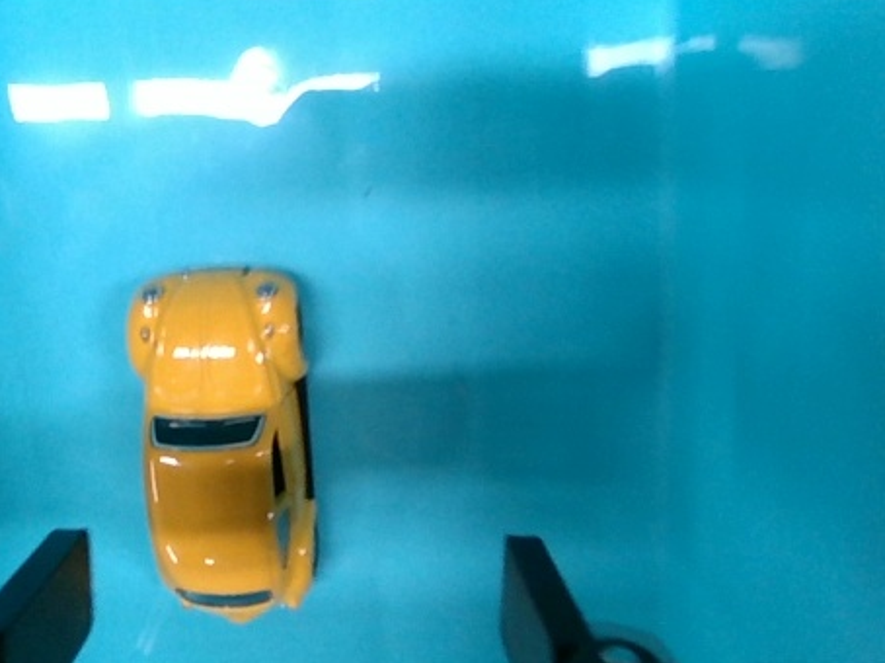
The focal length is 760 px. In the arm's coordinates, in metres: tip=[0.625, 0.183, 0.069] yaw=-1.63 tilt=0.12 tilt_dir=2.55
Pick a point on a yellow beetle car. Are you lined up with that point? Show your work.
Yellow beetle car: pixel (217, 439)
Going straight down, the gripper lands at: (326, 452)
Gap right in the image ≈ -0.026 m
Gap up in the image ≈ 0.017 m
Image right, in the arm's axes = (cos(yaw), sin(yaw)) = (cos(-1.63), sin(-1.63)) = (-0.059, -0.998)
Image up, in the arm's axes = (-sin(yaw), cos(yaw)) = (0.998, -0.059)
Move = gap right · image right + gap up · image up = -0.026 · (-0.059, -0.998) + 0.017 · (0.998, -0.059) = (0.019, 0.025) m
New position = tip + move = (0.625, 0.183) + (0.019, 0.025) = (0.644, 0.208) m
Distance to move = √(0.019² + 0.025²) = 0.031 m
Lined up (within 0.02 m)? 0.031 ≥ 0.02, so no
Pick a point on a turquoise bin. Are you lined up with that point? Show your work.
Turquoise bin: pixel (806, 213)
Going straight down, the gripper lands at: (326, 452)
Gap right in the image ≈ 0.109 m
Gap up in the image ≈ 0.078 m
Image right, in the arm's axes = (cos(yaw), sin(yaw)) = (cos(-1.63), sin(-1.63)) = (-0.059, -0.998)
Image up, in the arm's axes = (-sin(yaw), cos(yaw)) = (0.998, -0.059)
Move = gap right · image right + gap up · image up = 0.109 · (-0.059, -0.998) + 0.078 · (0.998, -0.059) = (0.071, -0.113) m
New position = tip + move = (0.625, 0.183) + (0.071, -0.113) = (0.696, 0.070) m
Distance to move = √(0.071² + (-0.113)²) = 0.133 m
Lined up (within 0.02 m)? 0.133 ≥ 0.02, so no
